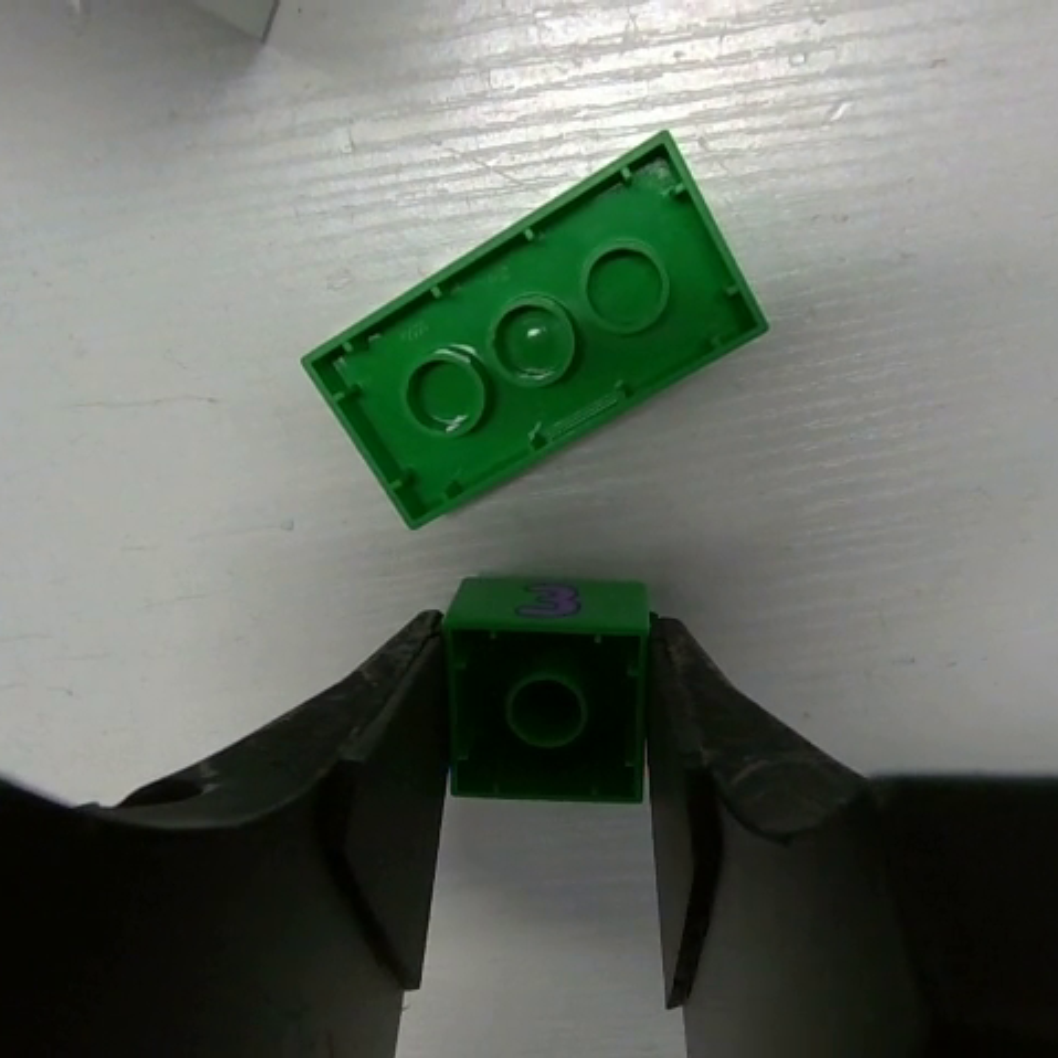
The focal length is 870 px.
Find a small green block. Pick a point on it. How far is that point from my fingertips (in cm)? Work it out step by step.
Where the fingertips would meet: at (550, 636), depth ≈ 14.9 cm
Small green block: at (546, 652), depth ≈ 13.4 cm
Ahead = object depth - fingertip depth = 13.4 - 14.9 = -1.5 cm
Right of the fingertips ≈ 0.0 cm
Down from the fingertips ≈ 0.1 cm
Distance = sqrt(ahead^2 + right^2 + down^2) = sqrt((-1.5)^2 + 0.0^2 + 0.1^2) = 1.5 cm
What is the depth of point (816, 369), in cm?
14.0
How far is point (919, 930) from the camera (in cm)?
3.7
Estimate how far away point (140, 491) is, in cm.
15.4
